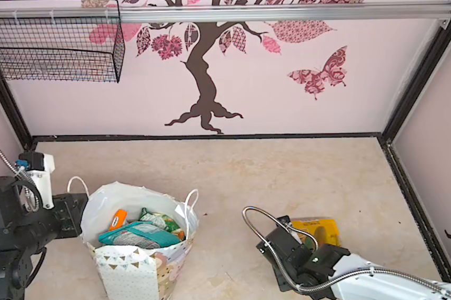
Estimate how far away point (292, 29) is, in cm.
101.6
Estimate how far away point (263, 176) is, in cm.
113.5
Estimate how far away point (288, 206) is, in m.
1.072
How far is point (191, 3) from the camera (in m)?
0.942
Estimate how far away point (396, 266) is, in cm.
95.8
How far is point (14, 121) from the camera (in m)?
1.161
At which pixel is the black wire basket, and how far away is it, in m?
(9, 49), 1.228 m
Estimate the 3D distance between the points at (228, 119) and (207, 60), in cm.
22.5
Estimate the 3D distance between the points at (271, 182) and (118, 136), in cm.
52.5
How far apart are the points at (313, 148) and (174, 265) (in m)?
0.682
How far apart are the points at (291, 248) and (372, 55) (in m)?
0.711
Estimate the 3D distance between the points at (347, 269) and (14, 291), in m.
0.469
